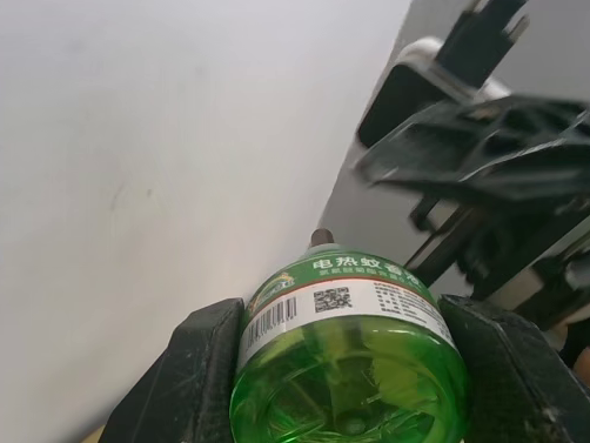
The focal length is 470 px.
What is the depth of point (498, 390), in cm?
7.1
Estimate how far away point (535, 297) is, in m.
0.132
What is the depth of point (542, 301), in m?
0.131
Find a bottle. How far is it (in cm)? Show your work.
Location: (352, 380)
Endpoints: (240, 352), (467, 390)
Size in pixels = √((467 - 240)² + (390 - 352)²) = 230 px
Physical size ≈ 3.9 cm
Distance = focal length · physical size / size in pixels = 470 · 3.9 / 230 = 8.0 cm
